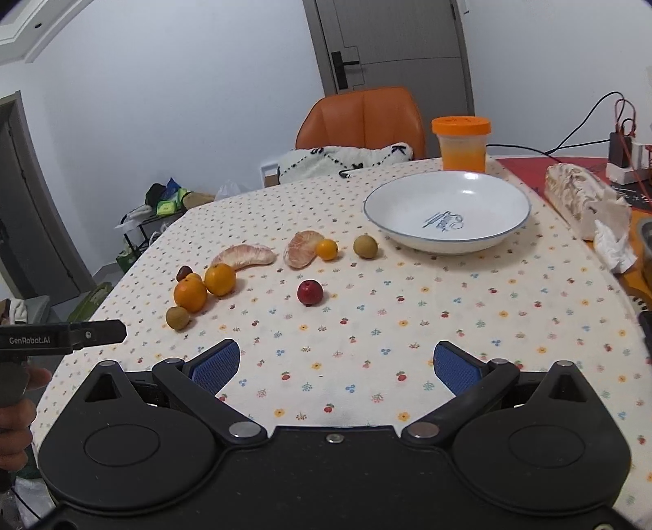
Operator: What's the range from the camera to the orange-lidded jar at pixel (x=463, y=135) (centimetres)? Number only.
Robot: 40.1
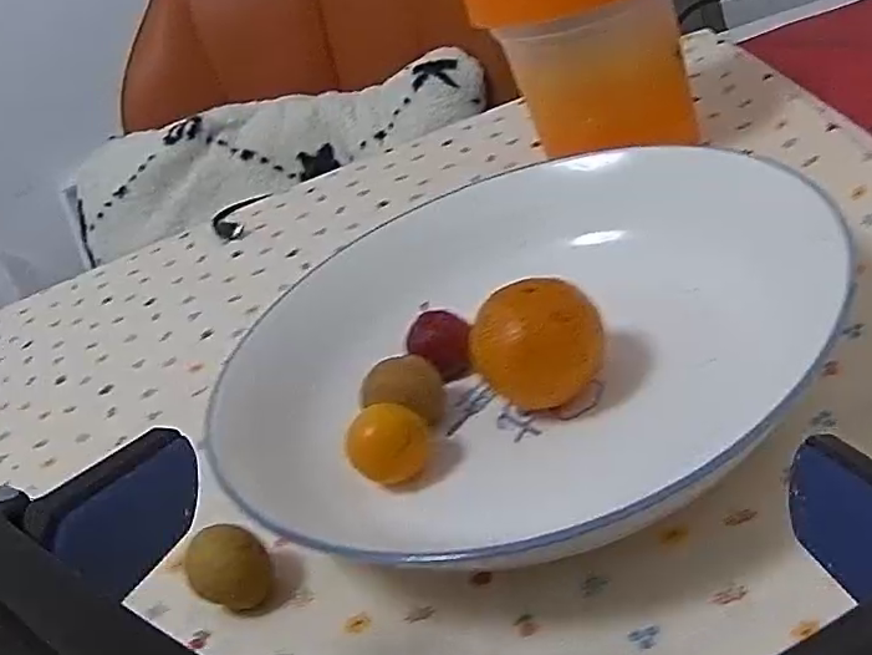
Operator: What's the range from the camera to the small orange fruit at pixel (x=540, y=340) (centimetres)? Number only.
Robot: 26.3
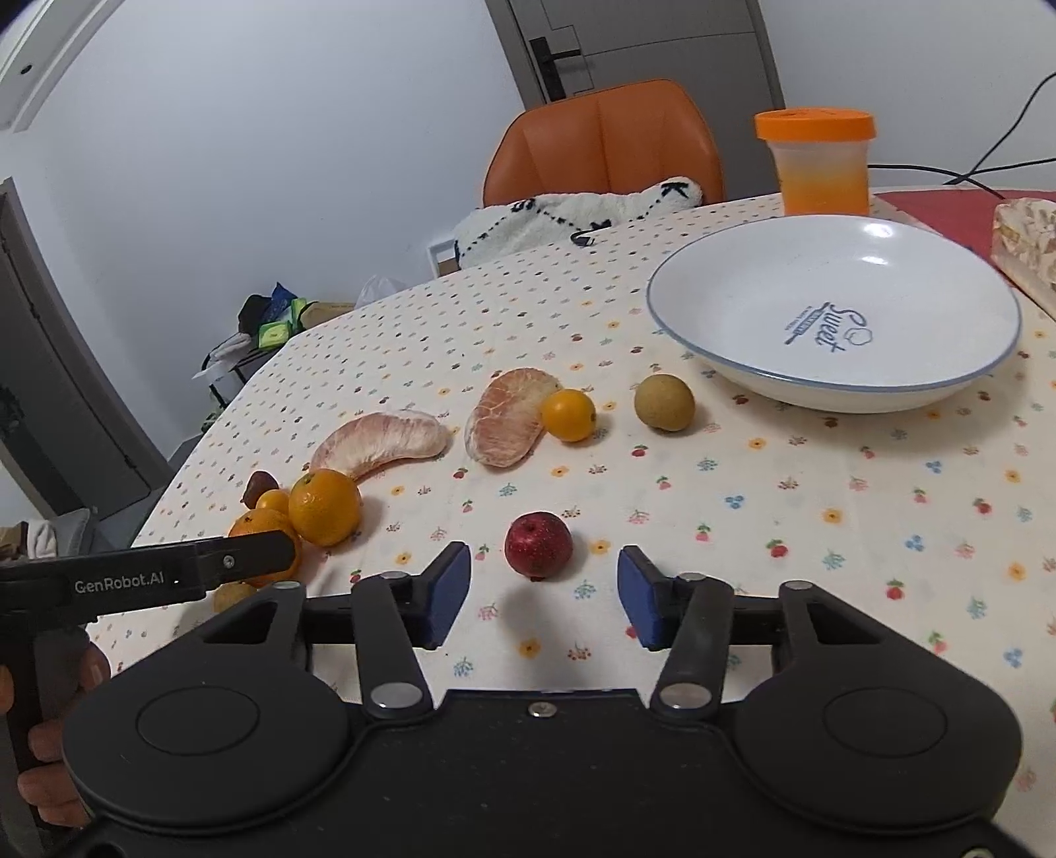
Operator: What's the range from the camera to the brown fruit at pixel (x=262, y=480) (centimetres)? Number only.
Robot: 26.4
